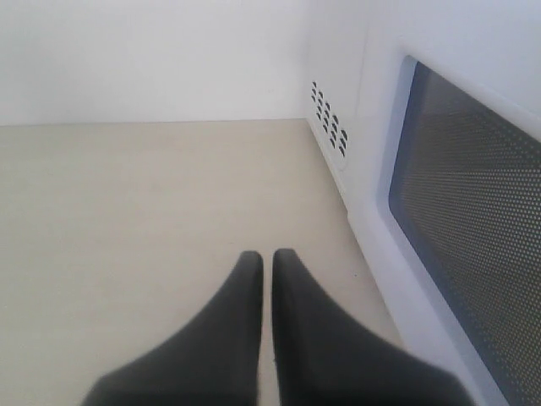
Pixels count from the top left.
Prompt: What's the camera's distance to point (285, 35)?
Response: Roughly 0.525 m

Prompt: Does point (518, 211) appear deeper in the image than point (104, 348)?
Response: No

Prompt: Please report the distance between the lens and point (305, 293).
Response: Roughly 0.089 m

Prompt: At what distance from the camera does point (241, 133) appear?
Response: Roughly 0.574 m

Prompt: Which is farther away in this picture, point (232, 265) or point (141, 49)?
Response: Point (141, 49)

